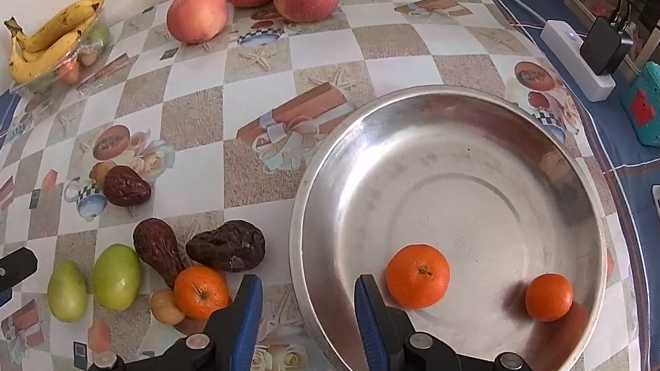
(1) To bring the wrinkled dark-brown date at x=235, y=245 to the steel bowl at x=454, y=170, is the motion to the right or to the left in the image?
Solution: right
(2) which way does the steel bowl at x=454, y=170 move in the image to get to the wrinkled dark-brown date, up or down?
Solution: down
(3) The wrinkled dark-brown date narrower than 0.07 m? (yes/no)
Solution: yes
